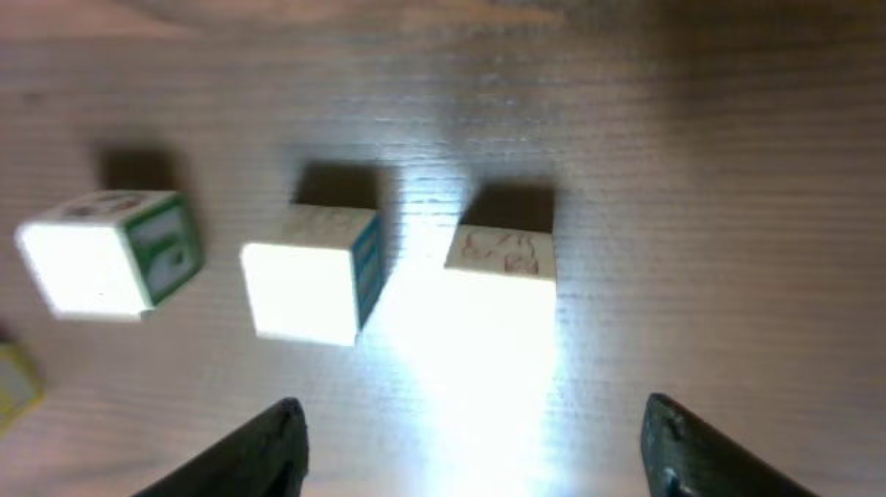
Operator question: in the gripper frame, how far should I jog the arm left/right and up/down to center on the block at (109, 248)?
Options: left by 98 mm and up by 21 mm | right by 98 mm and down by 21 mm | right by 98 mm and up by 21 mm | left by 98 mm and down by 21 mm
left by 98 mm and up by 21 mm
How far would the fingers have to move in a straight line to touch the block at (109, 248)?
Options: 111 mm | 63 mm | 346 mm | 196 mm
111 mm
